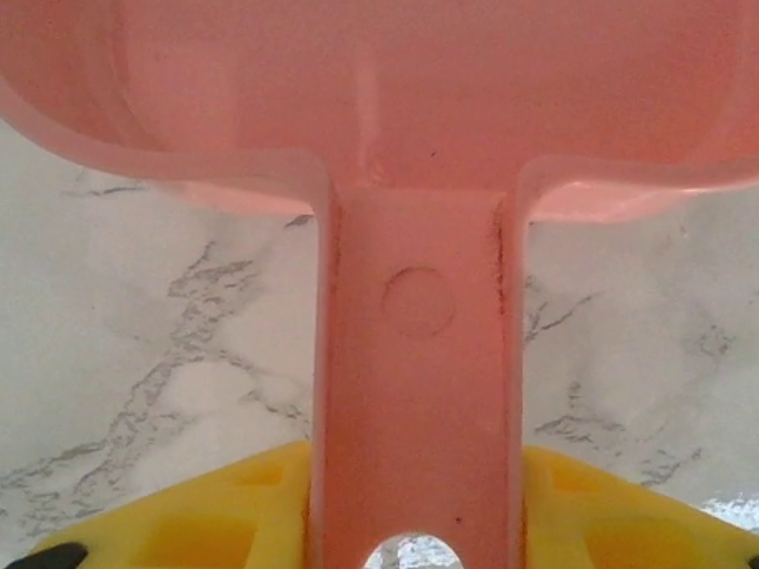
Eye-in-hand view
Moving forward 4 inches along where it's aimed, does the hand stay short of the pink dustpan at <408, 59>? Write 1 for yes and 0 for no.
0
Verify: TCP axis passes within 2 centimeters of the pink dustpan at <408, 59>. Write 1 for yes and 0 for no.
0
